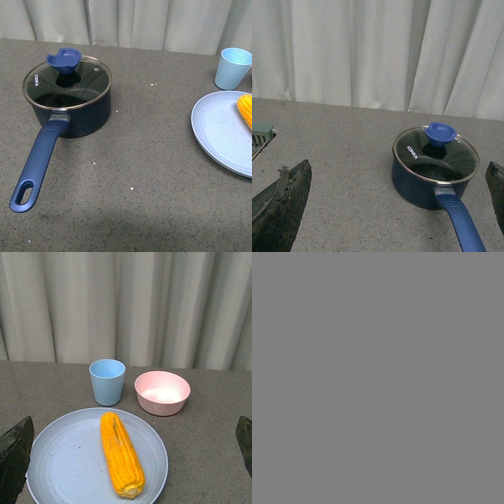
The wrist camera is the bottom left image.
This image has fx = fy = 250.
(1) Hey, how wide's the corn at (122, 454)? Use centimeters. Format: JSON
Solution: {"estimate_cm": 4.7}
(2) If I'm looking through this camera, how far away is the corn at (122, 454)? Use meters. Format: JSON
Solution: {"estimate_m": 0.373}
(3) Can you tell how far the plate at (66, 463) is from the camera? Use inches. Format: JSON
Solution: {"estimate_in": 16.4}
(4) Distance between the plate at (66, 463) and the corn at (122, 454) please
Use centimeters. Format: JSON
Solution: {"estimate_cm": 10.6}
